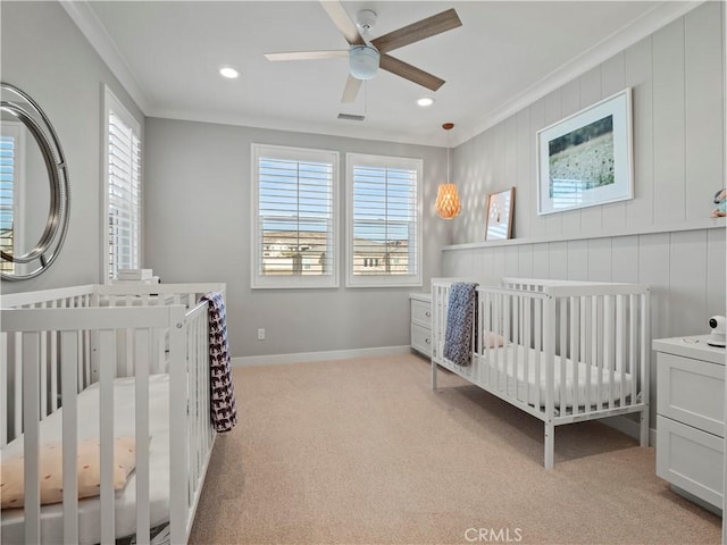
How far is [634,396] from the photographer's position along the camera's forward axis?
206cm

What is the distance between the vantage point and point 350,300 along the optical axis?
402 centimetres

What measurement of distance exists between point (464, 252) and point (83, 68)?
3426mm

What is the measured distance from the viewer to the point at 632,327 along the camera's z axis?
2.06 m

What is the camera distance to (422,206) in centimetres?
424

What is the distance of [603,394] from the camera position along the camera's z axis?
6.59 feet

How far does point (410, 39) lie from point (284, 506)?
2.28m

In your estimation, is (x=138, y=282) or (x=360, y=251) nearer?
(x=138, y=282)

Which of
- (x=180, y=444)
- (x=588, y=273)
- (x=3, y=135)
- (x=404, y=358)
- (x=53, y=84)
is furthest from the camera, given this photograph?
(x=404, y=358)

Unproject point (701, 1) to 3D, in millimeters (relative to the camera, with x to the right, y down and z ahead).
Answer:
(1722, -1381, 1885)

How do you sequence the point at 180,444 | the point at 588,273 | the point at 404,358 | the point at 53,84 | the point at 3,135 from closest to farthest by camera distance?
the point at 180,444 < the point at 3,135 < the point at 53,84 < the point at 588,273 < the point at 404,358

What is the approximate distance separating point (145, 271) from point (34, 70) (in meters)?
1.34

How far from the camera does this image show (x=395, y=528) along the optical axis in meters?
1.43

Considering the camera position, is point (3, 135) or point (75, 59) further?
point (75, 59)

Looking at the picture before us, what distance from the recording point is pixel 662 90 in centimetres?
209

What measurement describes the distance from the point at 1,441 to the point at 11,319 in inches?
24.8

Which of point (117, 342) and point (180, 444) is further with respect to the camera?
point (117, 342)

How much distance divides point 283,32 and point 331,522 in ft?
8.71

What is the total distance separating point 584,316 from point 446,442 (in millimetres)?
1040

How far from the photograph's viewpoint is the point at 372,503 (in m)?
1.58

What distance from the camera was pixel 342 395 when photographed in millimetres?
2871

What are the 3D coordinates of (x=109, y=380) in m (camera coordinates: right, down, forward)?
(-0.71, 0.30, 1.03)

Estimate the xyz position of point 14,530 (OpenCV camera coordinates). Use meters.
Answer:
(-0.94, 0.69, 0.99)
